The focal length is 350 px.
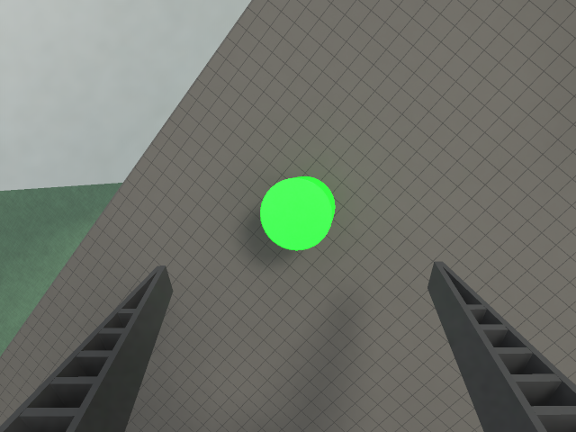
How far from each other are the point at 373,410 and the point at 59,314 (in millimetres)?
187

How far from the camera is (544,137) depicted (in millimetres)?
149

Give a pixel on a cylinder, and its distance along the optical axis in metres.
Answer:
[297, 212], 0.142 metres

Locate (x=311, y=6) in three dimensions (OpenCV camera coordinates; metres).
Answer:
(0.011, -0.095, 0.158)

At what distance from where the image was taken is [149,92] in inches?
30.46

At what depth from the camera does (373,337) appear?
0.17 metres

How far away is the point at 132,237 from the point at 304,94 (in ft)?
0.39

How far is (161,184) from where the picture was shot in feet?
0.60

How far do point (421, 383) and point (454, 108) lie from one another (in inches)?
5.25

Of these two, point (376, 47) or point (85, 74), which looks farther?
point (85, 74)

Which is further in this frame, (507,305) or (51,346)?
(51,346)

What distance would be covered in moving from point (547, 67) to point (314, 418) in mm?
199

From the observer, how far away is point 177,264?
0.615ft

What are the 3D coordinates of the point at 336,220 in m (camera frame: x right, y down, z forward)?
(0.024, 0.002, 0.169)

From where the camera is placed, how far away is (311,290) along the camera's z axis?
0.579ft

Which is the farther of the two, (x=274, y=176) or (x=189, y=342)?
(x=189, y=342)

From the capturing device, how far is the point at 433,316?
0.550ft

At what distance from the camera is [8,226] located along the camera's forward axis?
1215 mm
